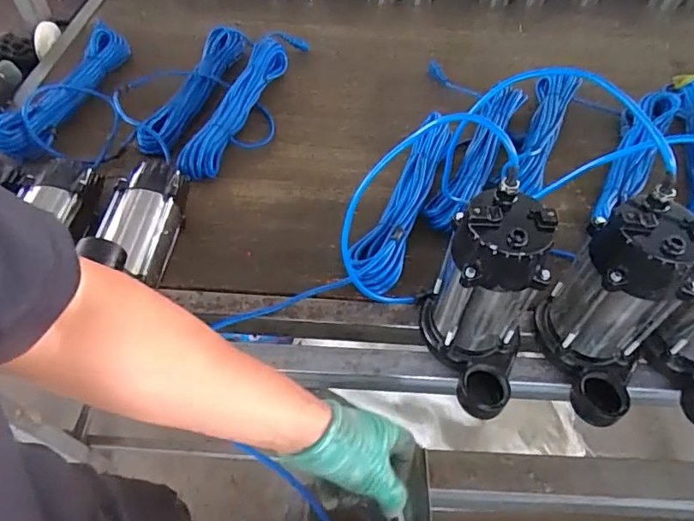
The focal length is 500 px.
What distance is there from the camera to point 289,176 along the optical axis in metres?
0.858

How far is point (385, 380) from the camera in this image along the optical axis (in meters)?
0.661

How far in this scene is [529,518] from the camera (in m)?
0.731

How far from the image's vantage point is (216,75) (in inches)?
37.20

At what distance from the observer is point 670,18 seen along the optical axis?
4.038 ft

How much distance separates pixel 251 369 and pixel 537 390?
39.9 centimetres

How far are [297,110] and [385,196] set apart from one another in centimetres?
27.7

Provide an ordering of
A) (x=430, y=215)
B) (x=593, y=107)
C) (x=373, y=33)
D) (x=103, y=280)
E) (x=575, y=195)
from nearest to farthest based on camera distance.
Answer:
(x=103, y=280)
(x=430, y=215)
(x=575, y=195)
(x=593, y=107)
(x=373, y=33)

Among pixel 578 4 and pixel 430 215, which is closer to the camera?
pixel 430 215

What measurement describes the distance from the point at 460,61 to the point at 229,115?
561 millimetres

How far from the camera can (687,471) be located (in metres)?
0.606

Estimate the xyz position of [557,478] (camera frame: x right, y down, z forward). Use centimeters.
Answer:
(23.3, 23.7, 59.6)

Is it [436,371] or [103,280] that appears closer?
[103,280]

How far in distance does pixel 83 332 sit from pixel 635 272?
19.39 inches

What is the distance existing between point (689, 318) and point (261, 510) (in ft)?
3.470

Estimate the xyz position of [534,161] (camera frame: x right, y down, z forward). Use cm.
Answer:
(30.5, -16.6, 80.6)

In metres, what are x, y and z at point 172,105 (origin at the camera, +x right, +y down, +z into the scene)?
(-0.327, -0.292, 0.884)

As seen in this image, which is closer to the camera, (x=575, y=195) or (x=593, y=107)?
(x=575, y=195)

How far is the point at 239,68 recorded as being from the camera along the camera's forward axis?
1025 millimetres

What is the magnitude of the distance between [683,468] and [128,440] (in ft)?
3.670

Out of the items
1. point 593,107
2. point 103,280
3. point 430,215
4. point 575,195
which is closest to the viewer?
point 103,280

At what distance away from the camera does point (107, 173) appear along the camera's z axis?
82.2 centimetres

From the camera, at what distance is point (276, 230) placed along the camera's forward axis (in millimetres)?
784
